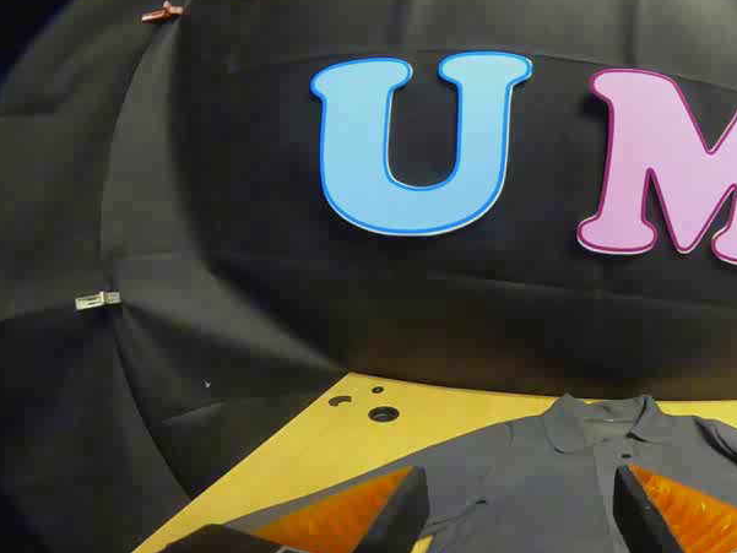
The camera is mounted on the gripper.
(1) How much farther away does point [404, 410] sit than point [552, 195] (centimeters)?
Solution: About 16.4 centimetres.
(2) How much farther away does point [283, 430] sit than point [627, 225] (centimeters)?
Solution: About 16.9 centimetres.
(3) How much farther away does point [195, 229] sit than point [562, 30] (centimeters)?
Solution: About 36.5 centimetres.
